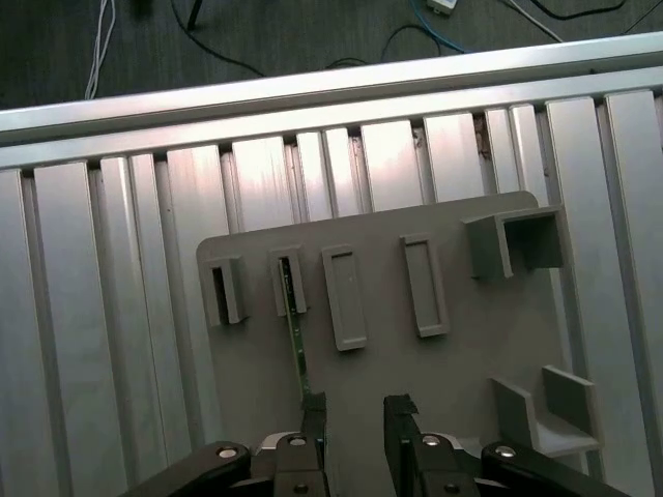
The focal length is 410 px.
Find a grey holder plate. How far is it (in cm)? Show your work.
Position in the image: (399, 320)
Edges: (216, 378), (556, 328)
Span in the image = √((556 − 216)² + (378 − 328)²) = 344 px
Actual span ≈ 20.5 cm
Depth = focal length × actual span / span in the image = 410 × 20.5 / 344 = 24.4 cm
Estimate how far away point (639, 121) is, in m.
0.26
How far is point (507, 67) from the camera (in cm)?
25.6
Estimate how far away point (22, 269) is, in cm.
24.3
